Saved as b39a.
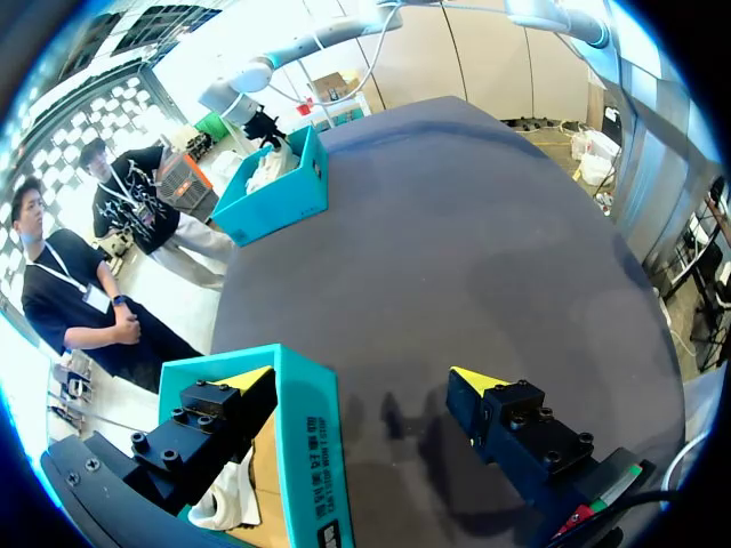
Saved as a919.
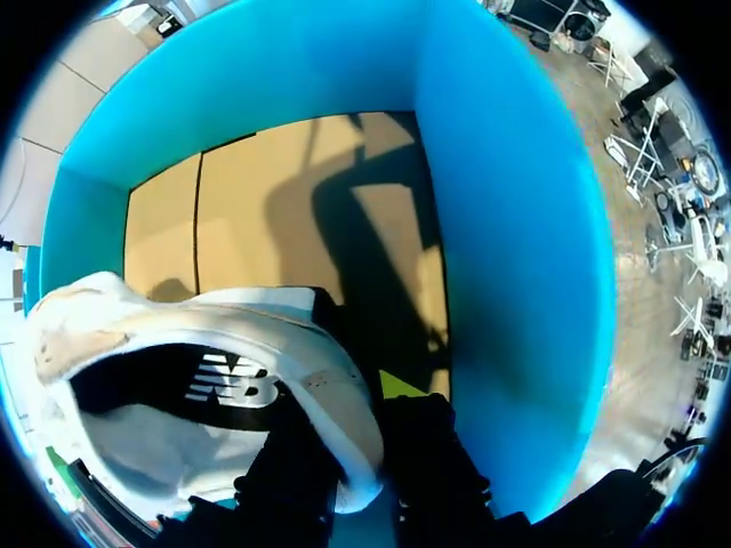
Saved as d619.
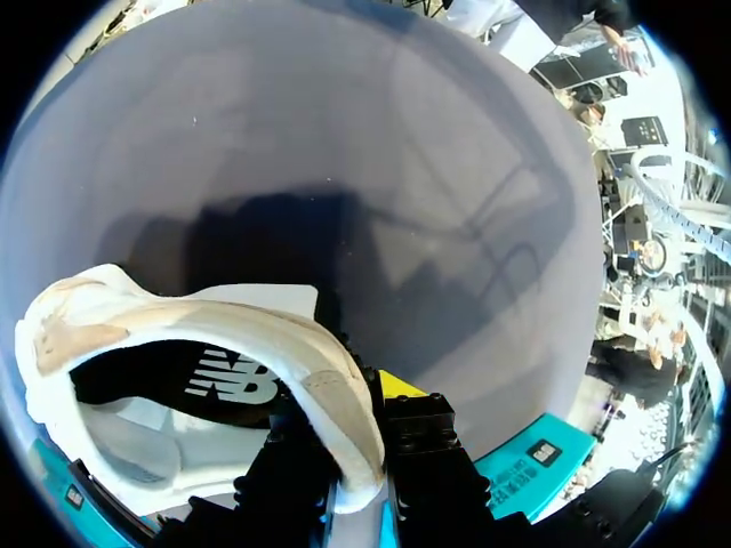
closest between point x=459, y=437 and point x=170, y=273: Point x=170, y=273
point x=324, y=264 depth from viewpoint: 16.5 cm
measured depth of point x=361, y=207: 16.9 cm
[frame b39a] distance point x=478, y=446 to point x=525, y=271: 36.5 cm
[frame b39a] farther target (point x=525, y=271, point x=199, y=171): Point x=199, y=171
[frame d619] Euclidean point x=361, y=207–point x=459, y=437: 28.5 cm
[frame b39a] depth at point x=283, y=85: 174.3 cm
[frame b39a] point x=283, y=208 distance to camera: 57.7 cm
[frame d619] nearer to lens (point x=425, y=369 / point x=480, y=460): Point x=425, y=369
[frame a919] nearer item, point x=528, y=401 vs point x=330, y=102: Point x=528, y=401
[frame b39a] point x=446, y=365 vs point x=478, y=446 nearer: Point x=478, y=446
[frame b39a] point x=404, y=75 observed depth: 159.5 cm
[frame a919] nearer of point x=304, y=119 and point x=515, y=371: Point x=515, y=371
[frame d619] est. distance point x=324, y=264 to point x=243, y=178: 8.4 cm
